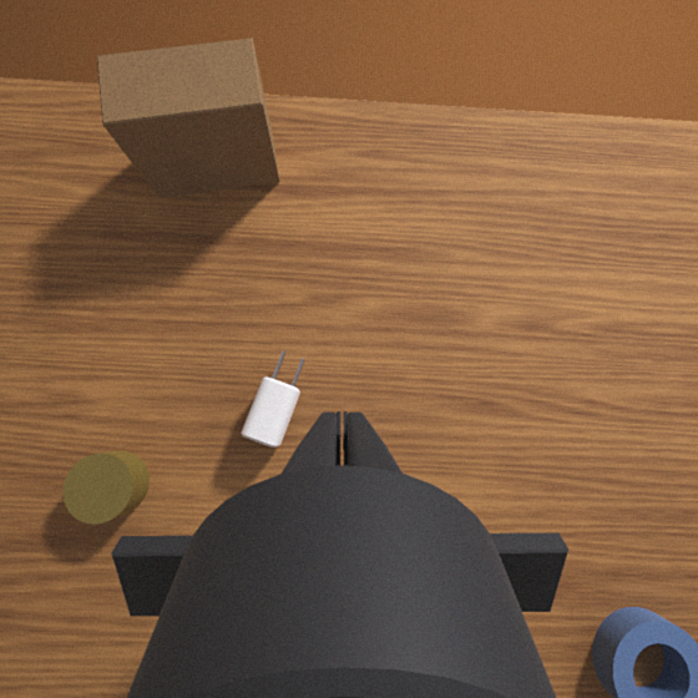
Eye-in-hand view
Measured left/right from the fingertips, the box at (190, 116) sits 7.9 cm left.
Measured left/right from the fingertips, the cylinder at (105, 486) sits 13.3 cm left.
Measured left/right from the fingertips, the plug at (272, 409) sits 4.0 cm left.
